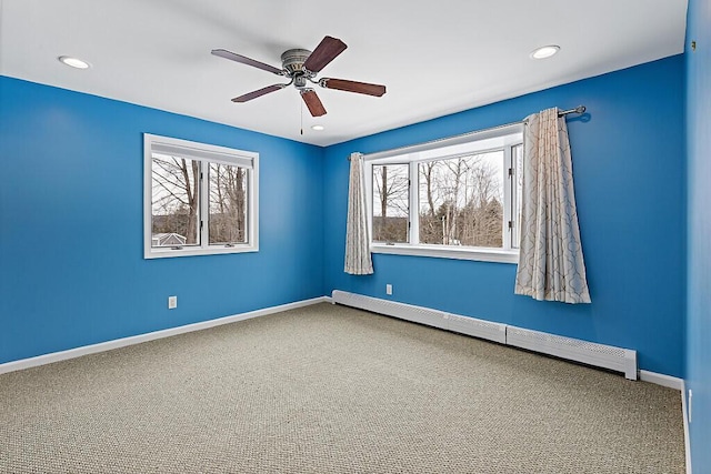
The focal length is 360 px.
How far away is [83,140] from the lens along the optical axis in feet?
10.6

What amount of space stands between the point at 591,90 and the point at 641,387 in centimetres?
226

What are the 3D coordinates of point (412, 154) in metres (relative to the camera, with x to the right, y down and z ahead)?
(0.70, -1.01, 4.45)

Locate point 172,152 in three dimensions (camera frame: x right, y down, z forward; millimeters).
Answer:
(-1952, -902, 3855)

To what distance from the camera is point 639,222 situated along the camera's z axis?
8.79 ft

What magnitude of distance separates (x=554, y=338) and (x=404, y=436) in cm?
183

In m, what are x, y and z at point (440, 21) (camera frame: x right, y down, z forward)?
(0.50, -1.27, 2.13)

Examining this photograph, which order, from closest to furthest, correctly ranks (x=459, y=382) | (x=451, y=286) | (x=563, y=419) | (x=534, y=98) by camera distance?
1. (x=563, y=419)
2. (x=459, y=382)
3. (x=534, y=98)
4. (x=451, y=286)

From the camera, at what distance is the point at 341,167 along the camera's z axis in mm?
5113

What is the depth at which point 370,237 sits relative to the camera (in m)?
4.78

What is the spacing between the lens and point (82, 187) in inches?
127

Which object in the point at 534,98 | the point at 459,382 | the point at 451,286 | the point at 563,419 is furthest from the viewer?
the point at 451,286

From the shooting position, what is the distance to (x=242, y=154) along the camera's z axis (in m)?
4.39

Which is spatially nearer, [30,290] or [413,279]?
[30,290]

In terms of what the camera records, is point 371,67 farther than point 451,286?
No

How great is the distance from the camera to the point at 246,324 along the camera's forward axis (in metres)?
4.20

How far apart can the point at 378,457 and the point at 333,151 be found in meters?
4.19

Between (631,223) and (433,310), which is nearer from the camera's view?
(631,223)

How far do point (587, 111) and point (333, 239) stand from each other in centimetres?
336

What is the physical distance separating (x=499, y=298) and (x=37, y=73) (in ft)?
14.3

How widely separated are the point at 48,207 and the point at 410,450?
337cm

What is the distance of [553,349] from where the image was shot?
3.07 meters

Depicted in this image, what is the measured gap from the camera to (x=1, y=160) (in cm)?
282
